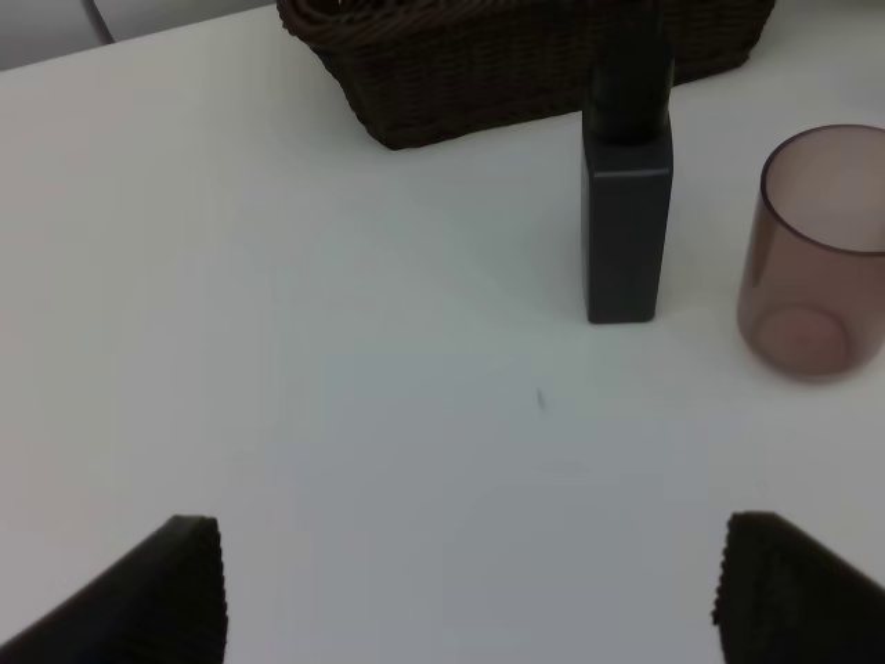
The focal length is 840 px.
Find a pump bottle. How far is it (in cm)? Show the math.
Position in the image: (629, 206)
Edge pixels: (585, 161), (672, 161)
Span in the image = 672 − 585 = 87 px
Real span ≈ 3.5 cm
Depth = focal length × real span ÷ span in the image = 840 × 3.5 ÷ 87 = 33.8 cm
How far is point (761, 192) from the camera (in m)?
0.334
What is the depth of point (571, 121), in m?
0.515
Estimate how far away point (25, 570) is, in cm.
38.3
